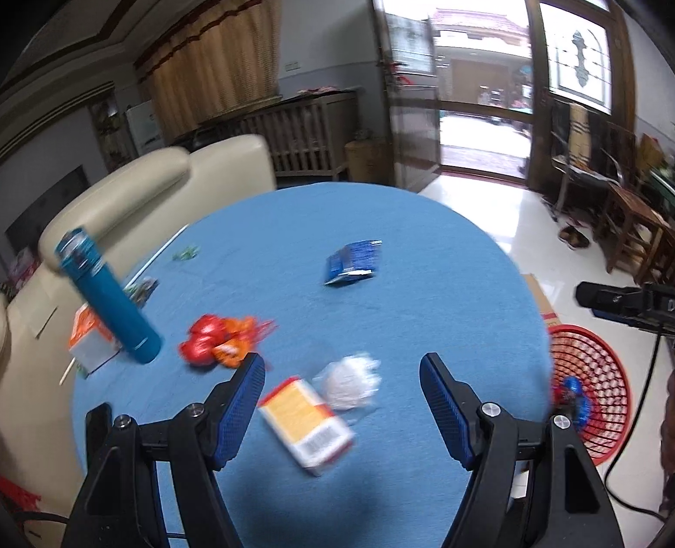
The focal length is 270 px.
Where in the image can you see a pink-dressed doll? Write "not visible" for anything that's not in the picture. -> not visible
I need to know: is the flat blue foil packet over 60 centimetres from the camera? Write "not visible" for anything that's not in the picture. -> nope
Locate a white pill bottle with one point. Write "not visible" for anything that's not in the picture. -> not visible
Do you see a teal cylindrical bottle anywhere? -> yep
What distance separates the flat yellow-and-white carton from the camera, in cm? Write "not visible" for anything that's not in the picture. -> roughly 19.6 centimetres
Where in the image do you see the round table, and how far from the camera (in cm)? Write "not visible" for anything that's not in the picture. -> <427, 259>, 41.2 centimetres
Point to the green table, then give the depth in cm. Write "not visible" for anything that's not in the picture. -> not visible
